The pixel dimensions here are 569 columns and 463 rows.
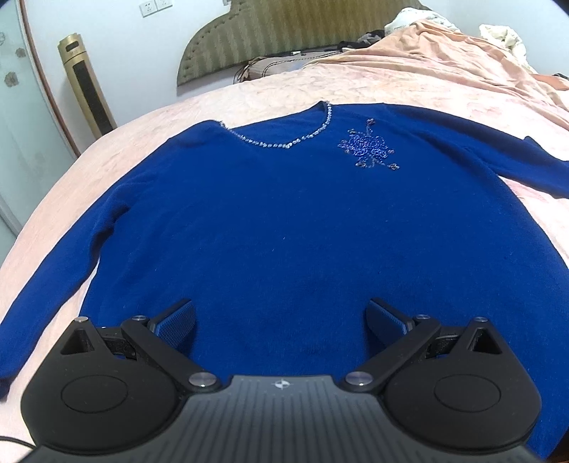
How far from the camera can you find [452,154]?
24.2 cm

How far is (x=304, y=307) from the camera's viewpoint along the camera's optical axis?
158 millimetres

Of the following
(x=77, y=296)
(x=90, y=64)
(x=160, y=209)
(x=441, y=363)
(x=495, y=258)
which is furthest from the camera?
(x=90, y=64)

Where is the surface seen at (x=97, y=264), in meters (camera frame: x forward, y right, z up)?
(0.228, -0.198, -0.026)

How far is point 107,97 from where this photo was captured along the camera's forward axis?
1.09 metres

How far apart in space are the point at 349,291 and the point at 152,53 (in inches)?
61.99

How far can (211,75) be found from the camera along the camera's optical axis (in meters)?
1.26

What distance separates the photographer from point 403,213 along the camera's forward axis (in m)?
0.20

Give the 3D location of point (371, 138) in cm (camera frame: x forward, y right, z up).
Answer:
(29.3, 10.2, 12.2)

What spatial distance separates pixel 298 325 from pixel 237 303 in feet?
0.14

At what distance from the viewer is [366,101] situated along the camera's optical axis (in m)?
0.40

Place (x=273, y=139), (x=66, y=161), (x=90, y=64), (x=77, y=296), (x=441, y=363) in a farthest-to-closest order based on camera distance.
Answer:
1. (x=66, y=161)
2. (x=90, y=64)
3. (x=273, y=139)
4. (x=77, y=296)
5. (x=441, y=363)

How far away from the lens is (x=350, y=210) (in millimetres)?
212

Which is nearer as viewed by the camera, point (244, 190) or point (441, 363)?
point (441, 363)

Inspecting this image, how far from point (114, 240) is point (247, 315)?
18.7 cm

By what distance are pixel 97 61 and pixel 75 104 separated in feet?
0.90

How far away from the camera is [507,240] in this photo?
0.16 m

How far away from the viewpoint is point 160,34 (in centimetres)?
99.7

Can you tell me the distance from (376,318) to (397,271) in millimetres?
50

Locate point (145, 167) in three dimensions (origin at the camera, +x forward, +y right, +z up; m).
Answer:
(0.352, -0.213, 0.109)

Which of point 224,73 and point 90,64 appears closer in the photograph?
point 90,64

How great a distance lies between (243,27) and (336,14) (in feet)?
1.96

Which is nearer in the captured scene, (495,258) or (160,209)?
(495,258)
